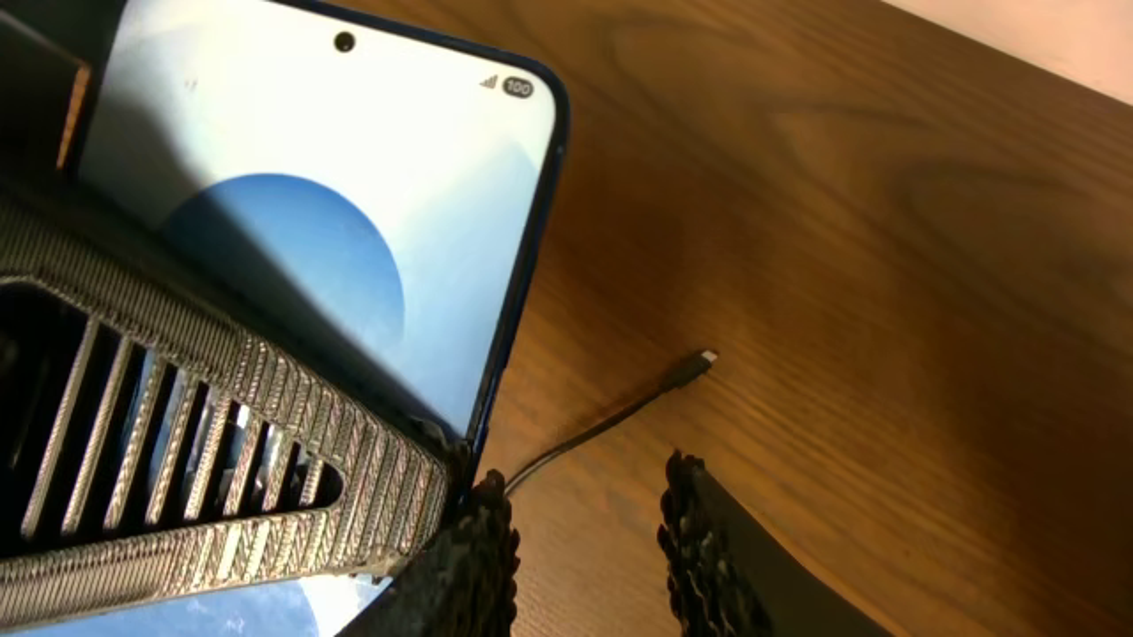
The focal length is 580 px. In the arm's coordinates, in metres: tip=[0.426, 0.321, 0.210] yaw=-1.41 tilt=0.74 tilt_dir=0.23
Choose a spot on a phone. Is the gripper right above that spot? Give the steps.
Phone: pixel (331, 147)
Spot straight below the gripper: (588, 506)
Offset right in the image ≈ -0.034 m
Offset up in the image ≈ 0.056 m
Image right, in the arm's axes = (cos(yaw), sin(yaw)) = (cos(-1.41), sin(-1.41)) = (0.160, -0.987)
Image up, in the arm's axes = (-sin(yaw), cos(yaw)) = (0.987, 0.160)
Move = offset right × image right + offset up × image up = -0.034 × (0.160, -0.987) + 0.056 × (0.987, 0.160) = (0.050, 0.043) m
New position = tip + move = (0.426, 0.321) + (0.050, 0.043) = (0.476, 0.364) m
Length of the move = √(0.050² + 0.043²) = 0.066 m
Lined up (within 0.02 m)? 0.066 ≥ 0.02, so no
